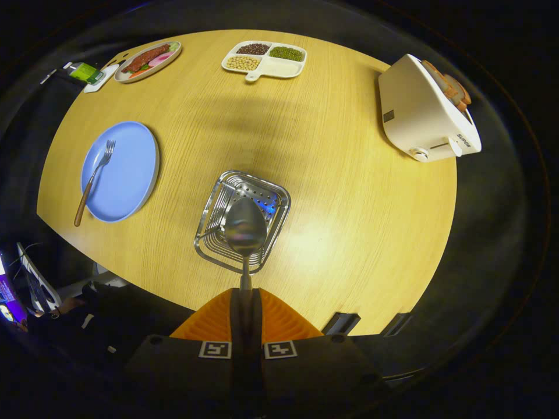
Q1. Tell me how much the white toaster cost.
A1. I can't tell the toaster's price from this photo.

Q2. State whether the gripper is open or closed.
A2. The gripper is closed around a handle.

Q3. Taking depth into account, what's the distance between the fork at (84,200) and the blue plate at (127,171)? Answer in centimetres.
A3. 11.9 cm.

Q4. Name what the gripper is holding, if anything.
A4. The gripper is holding a spoon with a dark handle.

